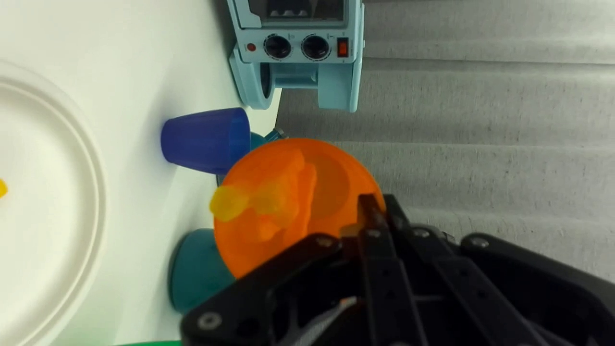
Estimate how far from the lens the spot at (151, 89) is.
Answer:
Roughly 13.8 in.
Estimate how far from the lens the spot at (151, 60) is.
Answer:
Roughly 13.7 in.
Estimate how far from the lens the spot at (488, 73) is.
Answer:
Roughly 49.4 in.
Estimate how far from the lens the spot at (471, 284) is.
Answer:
Roughly 3.6 in.
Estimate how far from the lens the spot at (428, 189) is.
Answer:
Roughly 42.8 in.
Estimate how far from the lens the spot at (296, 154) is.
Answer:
Roughly 7.2 in.
